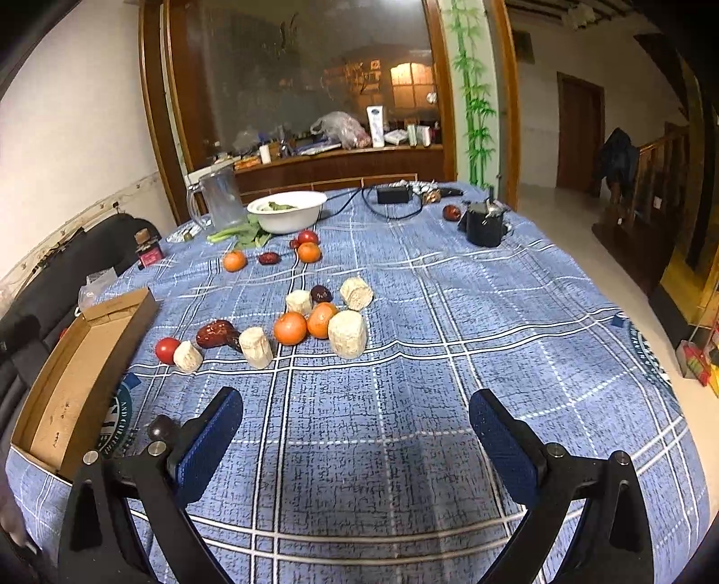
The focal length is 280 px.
Query: which of the blue checked tablecloth seen at x=450, y=360 and the black pot seen at x=483, y=225 does the camera see from farther away
Result: My answer is the black pot.
Query: What's the extra depth of the point at x=291, y=103 beyond the white bowl seen at x=288, y=210?
Result: Approximately 51.5 cm.
Query: closer one? the red tomato seen at x=166, y=349 / the point at x=271, y=139
Result: Pretty sure it's the red tomato seen at x=166, y=349.
Query: Of the point at x=193, y=188 and the point at x=546, y=338, is the latter farther from the camera? (yes/no)
Result: No
Query: The point at x=186, y=311 nearer to the lens than the point at x=212, y=279? (yes/no)
Result: Yes
Query: How far is the point at x=308, y=308 from me, looking through this camera?
Result: Looks like 29.6 cm.
Query: Length of the straight line joining the red tomato seen at x=166, y=349 and the black pot seen at x=483, y=225?
Result: Close to 42.7 cm.
